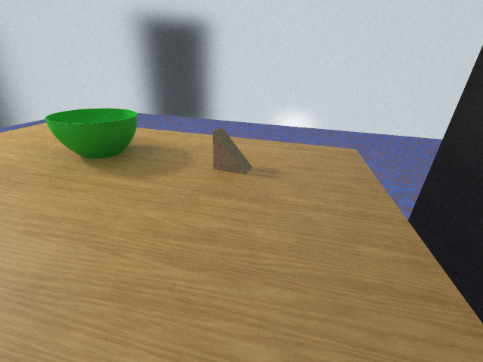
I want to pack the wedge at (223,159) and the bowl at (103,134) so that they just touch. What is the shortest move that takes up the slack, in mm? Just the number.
196
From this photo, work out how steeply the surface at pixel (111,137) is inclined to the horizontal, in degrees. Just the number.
70
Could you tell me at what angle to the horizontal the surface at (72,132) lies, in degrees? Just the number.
80
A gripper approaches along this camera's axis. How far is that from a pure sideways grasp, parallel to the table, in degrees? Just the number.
26
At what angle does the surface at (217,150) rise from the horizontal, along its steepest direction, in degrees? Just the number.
90
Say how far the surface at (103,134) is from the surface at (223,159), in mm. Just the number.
250
